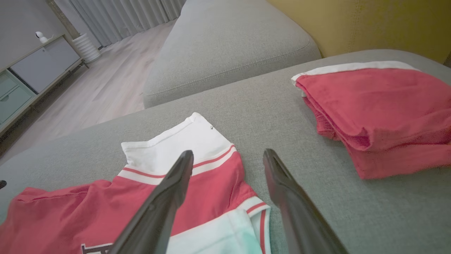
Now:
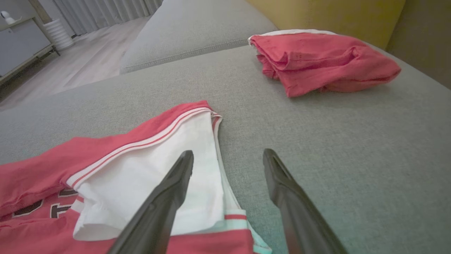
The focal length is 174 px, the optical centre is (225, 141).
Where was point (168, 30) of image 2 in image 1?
[191, 50]
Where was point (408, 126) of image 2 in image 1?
out of view
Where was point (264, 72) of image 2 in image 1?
[321, 133]
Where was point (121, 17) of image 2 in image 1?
[142, 25]
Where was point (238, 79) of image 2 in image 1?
[282, 136]
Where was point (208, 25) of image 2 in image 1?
[233, 42]
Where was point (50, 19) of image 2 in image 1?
[78, 34]
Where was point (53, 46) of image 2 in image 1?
[82, 60]
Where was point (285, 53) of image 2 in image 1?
[365, 130]
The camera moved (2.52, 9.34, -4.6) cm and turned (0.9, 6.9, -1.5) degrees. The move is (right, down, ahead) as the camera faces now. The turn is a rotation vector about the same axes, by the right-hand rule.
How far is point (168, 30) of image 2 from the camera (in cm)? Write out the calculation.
Match in image 1: (191, 50)
Lens distortion: small
With the camera's turn undone = (191, 50) rotated by (-0.9, -6.9, 1.5) degrees = (171, 50)
Shift in y = 50 - 30 = 20 px
Pixels from centre = 50 - 141 = -91 px
Depth = (focal length · move down - pixels from centre · move ahead) / shift = (174 · 9.34 - (-91) · (-4.6)) / 20 = (1625.16 - 418.6) / 20 = 1206.56 / 20 = 60.3 cm
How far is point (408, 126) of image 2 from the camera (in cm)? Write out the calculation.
Match in image 1: out of view, so can't triangulate
Estimated depth ≈ 17.6 cm
